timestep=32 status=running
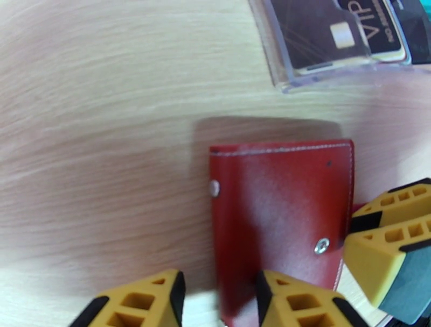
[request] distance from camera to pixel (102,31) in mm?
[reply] It's roughly 73 millimetres from the lens.
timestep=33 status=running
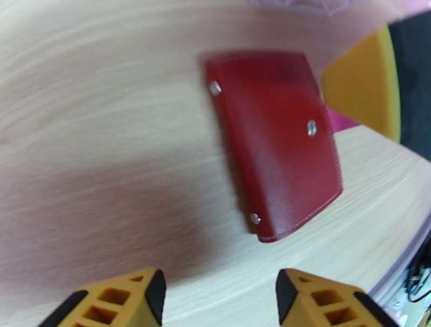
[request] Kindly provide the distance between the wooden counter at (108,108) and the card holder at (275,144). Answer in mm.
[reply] Somewhere around 91 millimetres.
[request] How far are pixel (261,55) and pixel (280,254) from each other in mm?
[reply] Approximately 126 millimetres.
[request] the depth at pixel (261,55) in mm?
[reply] The depth is 119 millimetres.
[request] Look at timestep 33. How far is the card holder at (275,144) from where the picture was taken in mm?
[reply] Looks like 119 millimetres.
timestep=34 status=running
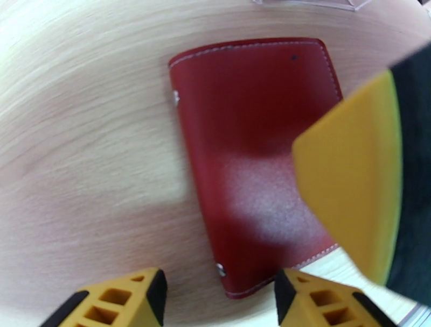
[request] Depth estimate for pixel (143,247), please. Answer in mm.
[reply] Close to 95 millimetres.
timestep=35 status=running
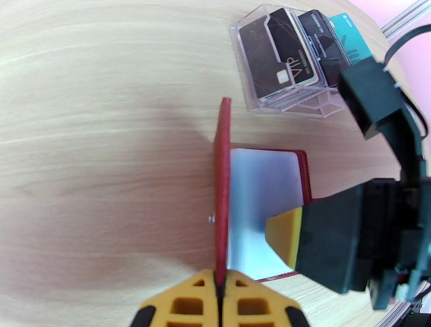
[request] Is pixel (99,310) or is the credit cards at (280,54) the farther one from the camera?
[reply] The credit cards at (280,54) is further away.
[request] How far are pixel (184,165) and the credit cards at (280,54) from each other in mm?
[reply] Roughly 122 millimetres.
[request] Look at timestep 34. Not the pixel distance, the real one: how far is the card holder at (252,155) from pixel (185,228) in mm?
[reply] roughly 43 millimetres
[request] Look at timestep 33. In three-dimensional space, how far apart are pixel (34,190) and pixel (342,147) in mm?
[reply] Close to 211 millimetres.
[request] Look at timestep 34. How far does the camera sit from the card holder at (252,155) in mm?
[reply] It's 86 millimetres away.
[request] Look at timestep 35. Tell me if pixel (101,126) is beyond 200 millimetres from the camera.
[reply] No.
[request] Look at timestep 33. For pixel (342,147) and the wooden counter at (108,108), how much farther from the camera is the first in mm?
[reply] 50 millimetres.
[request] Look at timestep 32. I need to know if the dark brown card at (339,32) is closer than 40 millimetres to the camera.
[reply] No.
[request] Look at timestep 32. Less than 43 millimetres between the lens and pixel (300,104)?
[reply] No.
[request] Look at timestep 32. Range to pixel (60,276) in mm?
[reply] It's 78 millimetres away.
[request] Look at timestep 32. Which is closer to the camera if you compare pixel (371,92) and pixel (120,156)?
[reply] Closer: pixel (120,156)
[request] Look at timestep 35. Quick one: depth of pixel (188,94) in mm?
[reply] It's roughly 175 millimetres from the lens.
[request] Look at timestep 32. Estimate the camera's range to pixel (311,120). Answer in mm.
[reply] Maybe 107 millimetres.
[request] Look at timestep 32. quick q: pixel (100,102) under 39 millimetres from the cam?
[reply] No.
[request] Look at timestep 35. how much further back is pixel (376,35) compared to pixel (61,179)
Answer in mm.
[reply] Approximately 266 millimetres.
